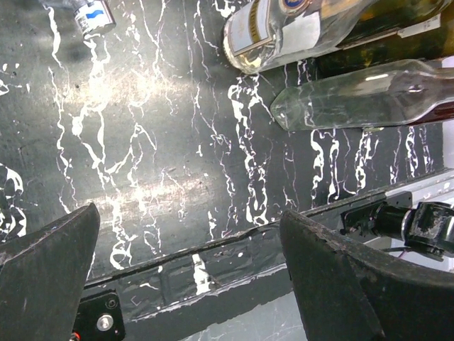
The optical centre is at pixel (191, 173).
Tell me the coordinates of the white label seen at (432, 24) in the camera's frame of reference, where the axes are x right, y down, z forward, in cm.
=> (27.2, -16.8, 34.2)
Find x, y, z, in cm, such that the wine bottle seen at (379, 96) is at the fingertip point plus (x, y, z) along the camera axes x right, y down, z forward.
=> (20.1, -9.9, 17.1)
